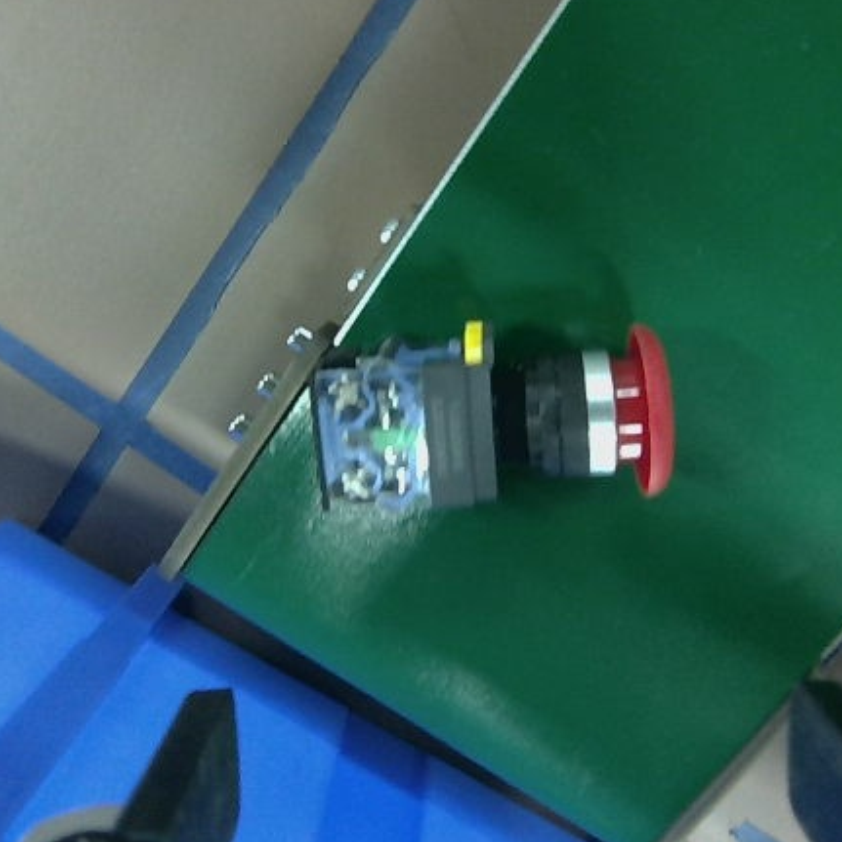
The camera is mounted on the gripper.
> What's the lateral misalignment of the green conveyor belt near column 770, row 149 relative to the jaws? Answer in m. Number only. Use signs: + is left.
-0.064
> How far must you still advance to be level with the green conveyor belt? Answer in m. Number only.
0.060
